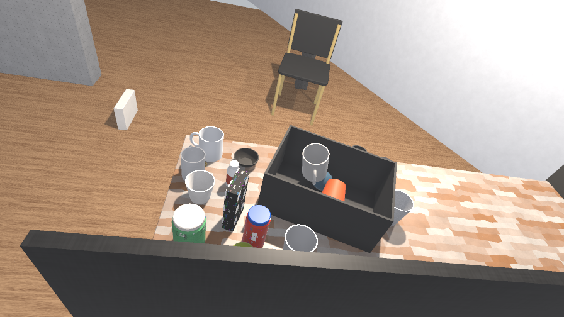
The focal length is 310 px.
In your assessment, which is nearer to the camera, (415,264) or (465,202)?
(415,264)

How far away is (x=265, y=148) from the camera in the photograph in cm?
121.2

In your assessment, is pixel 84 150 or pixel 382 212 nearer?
pixel 382 212

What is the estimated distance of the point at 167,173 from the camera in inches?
85.58

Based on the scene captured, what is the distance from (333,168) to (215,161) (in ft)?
1.409

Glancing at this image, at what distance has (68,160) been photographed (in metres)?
2.091

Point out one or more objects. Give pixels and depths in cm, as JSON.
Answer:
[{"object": "box", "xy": [235, 199], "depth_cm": 81.3}, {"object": "mug", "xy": [192, 156], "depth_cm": 103.1}, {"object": "jar", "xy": [256, 226], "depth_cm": 79.3}]

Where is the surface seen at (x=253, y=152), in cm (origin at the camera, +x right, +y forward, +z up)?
(-10.4, 114.0, 2.2)

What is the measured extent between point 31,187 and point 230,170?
1655 mm

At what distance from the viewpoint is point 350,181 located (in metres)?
1.131

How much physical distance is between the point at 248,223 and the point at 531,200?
4.054 feet

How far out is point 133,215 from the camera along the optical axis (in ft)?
6.189

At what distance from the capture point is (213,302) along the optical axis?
43.6 cm

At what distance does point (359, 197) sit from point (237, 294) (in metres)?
0.769

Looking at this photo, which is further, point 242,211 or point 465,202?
point 465,202

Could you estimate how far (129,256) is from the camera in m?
0.345

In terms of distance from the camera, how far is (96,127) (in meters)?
2.366

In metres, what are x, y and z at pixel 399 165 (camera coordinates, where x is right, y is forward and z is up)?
(0.492, 1.290, -0.030)
